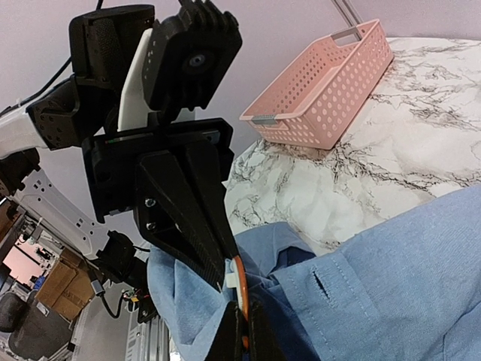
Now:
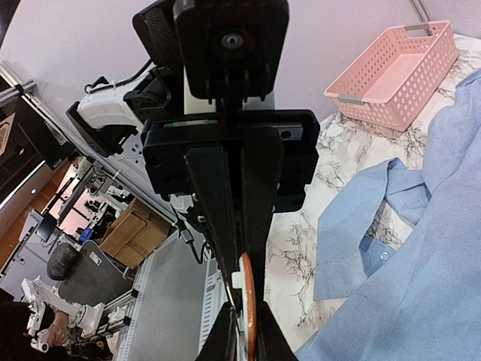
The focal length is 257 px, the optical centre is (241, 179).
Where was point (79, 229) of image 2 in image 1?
[33, 278]
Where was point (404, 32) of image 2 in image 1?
[332, 42]
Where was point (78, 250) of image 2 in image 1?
[25, 299]
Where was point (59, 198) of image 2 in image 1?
[12, 245]
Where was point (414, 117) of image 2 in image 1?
[343, 131]
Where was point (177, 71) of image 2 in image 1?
moved
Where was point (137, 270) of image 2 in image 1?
[76, 321]
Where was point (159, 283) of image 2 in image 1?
[91, 336]
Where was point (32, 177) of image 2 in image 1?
out of view
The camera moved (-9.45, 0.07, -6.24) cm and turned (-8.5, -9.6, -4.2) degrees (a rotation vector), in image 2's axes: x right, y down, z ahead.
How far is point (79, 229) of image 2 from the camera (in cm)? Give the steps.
Match in image 1: (33, 278)
Lens distortion: too large to triangulate
Depth by eye ≈ 343.4 cm
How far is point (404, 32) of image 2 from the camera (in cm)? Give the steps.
Match in image 1: (332, 42)
Lens distortion: too large to triangulate
Depth by eye ≈ 47.5 cm
